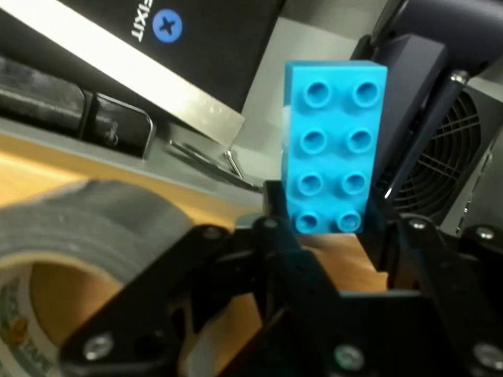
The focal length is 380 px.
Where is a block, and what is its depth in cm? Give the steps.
Position in the image: (333, 89)
Opposite edges: (329, 233), (336, 61)
Apparent span = sqrt((336 - 329)^2 + (233 - 61)^2) = 172 px
Physical span ≈ 6.6 cm
Distance = focal length * physical span / apparent span = 380 * 6.6 / 172 = 14.6 cm
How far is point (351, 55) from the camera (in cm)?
31.3
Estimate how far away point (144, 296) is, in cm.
9.1
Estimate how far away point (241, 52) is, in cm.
28.9
